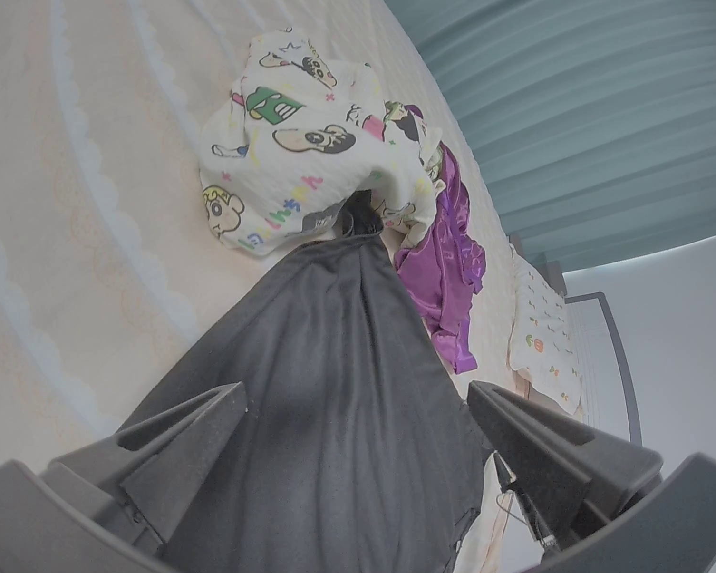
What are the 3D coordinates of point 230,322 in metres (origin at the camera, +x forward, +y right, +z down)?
(0.147, -0.081, 0.024)

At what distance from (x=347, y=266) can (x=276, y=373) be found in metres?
0.113

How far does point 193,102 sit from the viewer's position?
5.58 inches

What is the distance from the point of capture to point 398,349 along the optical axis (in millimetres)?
264

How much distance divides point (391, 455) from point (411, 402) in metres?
0.064

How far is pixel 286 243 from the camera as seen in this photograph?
0.611ft

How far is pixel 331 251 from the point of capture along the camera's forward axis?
0.211 meters

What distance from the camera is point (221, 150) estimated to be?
146 millimetres

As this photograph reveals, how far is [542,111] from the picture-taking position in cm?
94.7

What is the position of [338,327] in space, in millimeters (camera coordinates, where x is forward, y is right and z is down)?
(209, -17, 35)

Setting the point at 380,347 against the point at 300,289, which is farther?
the point at 380,347

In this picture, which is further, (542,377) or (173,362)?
(542,377)

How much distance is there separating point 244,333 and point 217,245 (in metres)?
0.063

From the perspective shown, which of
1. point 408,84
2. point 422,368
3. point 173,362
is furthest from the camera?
point 408,84

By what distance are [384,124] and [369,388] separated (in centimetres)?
24.2

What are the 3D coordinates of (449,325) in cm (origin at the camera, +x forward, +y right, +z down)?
(32.5, 12.4, 5.4)

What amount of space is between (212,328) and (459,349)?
33.6 centimetres

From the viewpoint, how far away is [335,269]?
8.66 inches

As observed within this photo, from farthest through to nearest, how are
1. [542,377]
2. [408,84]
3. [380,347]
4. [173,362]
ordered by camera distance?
[542,377] > [408,84] > [380,347] > [173,362]

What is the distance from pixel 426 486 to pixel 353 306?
0.277m

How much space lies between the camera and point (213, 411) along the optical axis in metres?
0.074

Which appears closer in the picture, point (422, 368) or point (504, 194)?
point (422, 368)

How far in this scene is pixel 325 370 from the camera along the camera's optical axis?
0.640 feet
